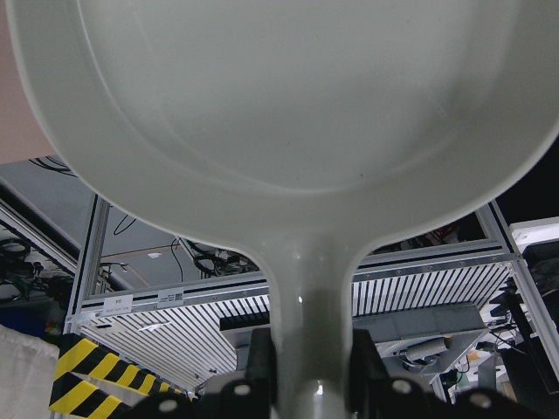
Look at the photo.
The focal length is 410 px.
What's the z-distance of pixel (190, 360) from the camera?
143.0 centimetres
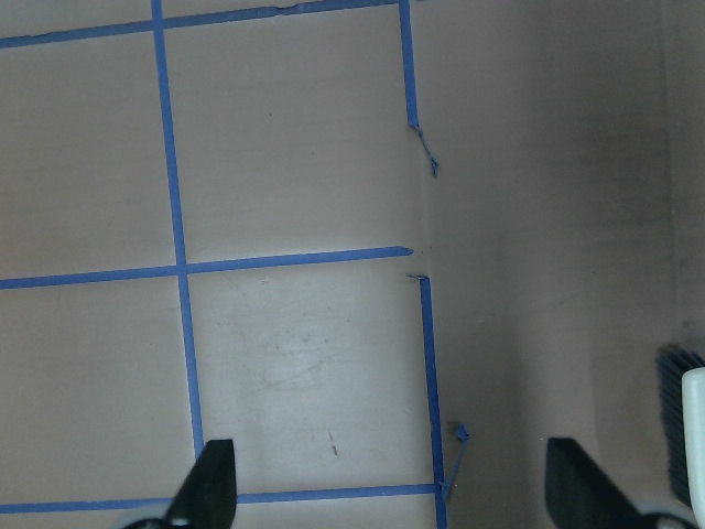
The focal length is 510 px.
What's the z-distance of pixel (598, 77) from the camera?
47.9 centimetres
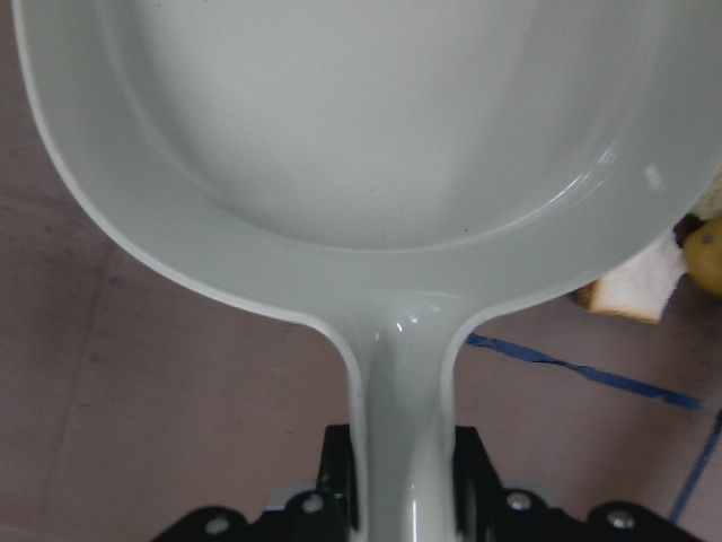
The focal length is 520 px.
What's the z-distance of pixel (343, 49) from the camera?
19.8 centimetres
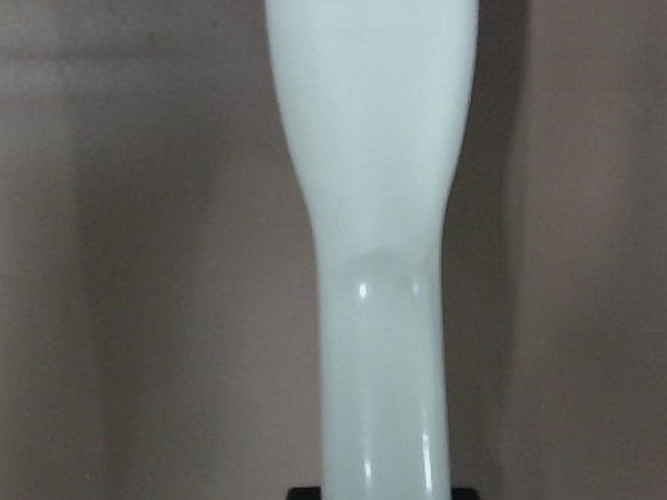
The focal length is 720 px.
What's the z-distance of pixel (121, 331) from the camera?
19.9 centimetres
